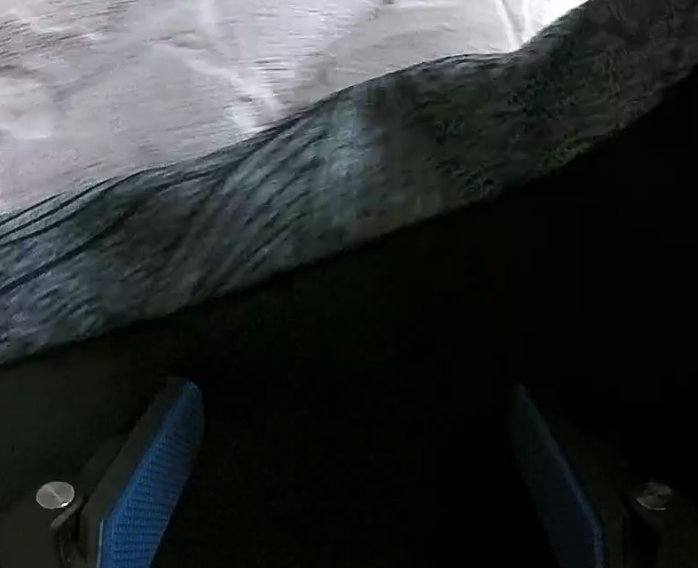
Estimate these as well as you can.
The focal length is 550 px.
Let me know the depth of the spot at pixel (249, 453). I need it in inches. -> 5.3 in.
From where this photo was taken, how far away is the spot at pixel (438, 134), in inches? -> The camera is 5.8 in from the spot at pixel (438, 134).
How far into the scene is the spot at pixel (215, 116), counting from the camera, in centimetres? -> 13.1 cm.
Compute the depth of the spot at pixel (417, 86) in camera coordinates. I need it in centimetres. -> The camera is 14.5 cm from the spot at pixel (417, 86).
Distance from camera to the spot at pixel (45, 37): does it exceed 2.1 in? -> Yes
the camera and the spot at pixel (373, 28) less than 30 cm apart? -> Yes
